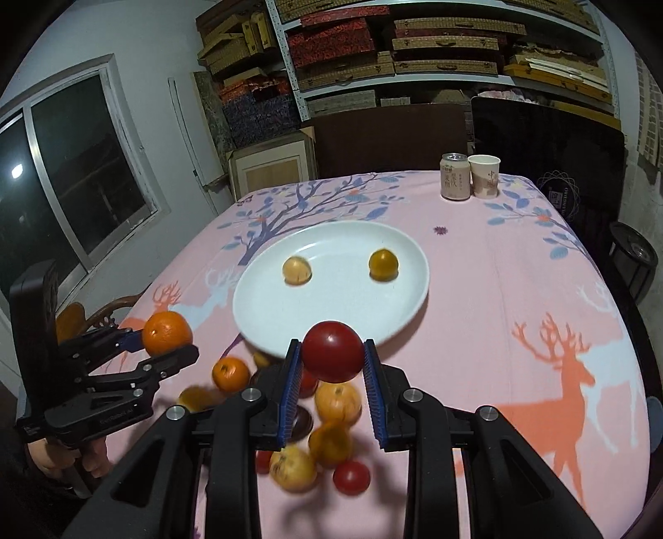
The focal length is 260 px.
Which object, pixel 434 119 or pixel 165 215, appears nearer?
pixel 434 119

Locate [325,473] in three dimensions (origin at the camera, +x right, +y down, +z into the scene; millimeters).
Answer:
(-7, 165, 176)

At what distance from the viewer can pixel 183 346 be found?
0.17 metres

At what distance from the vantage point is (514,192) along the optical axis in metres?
0.44

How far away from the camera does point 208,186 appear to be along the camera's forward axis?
1.48m

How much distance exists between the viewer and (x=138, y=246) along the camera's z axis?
110.0 cm

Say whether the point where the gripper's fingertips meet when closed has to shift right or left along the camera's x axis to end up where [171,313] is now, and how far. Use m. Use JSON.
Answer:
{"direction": "left", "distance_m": 0.139}

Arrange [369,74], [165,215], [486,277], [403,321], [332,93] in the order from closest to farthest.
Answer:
1. [403,321]
2. [486,277]
3. [369,74]
4. [332,93]
5. [165,215]

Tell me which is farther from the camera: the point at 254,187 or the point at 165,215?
the point at 254,187

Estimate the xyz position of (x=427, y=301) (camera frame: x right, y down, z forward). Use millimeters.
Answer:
(114, 23, 297)

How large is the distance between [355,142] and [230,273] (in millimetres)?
1129

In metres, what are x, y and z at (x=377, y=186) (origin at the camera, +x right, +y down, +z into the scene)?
(0.106, -0.232, 0.581)

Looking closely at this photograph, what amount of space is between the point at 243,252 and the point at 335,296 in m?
0.25

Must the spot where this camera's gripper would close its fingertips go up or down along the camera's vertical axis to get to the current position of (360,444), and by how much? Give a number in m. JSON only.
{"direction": "down", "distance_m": 0.106}

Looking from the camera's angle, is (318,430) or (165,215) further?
(165,215)

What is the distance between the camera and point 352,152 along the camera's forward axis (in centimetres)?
127.1

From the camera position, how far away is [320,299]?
1.092ft

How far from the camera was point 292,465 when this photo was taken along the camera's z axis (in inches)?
6.15

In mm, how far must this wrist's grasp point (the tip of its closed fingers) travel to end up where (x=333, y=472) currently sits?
120

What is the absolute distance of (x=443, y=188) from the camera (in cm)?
47.6

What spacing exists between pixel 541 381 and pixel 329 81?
148.0 centimetres

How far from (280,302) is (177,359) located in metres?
0.19

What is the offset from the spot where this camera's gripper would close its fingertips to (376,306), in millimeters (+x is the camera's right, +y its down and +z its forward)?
(50, -8, 172)

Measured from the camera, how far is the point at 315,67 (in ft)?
3.28

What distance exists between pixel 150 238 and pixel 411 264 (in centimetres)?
143.7

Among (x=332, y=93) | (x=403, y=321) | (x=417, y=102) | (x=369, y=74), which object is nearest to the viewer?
(x=403, y=321)

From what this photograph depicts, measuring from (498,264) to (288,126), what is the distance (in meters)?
1.52
